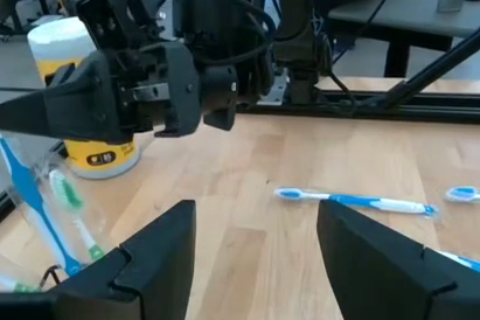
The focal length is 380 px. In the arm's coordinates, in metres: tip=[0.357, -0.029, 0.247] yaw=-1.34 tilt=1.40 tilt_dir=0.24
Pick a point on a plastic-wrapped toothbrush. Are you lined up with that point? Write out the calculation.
Plastic-wrapped toothbrush: pixel (463, 194)
Where the gripper would land, going straight down: below the image
Gap right in the image ≈ 0.269 m
Gap up in the image ≈ 0.282 m
Image right, in the arm's axes = (cos(yaw), sin(yaw)) = (cos(-1.34), sin(-1.34)) = (0.229, -0.973)
Image up, in the arm's axes = (-sin(yaw), cos(yaw)) = (0.973, 0.229)
Move = gap right × image right + gap up × image up = 0.269 × (0.229, -0.973) + 0.282 × (0.973, 0.229) = (0.336, -0.197) m
New position = tip + move = (0.357, -0.029) + (0.336, -0.197) = (0.693, -0.226) m
Length of the move = √(0.336² + (-0.197)²) = 0.389 m
Lined up (within 0.02 m)? 0.389 ≥ 0.02, so no
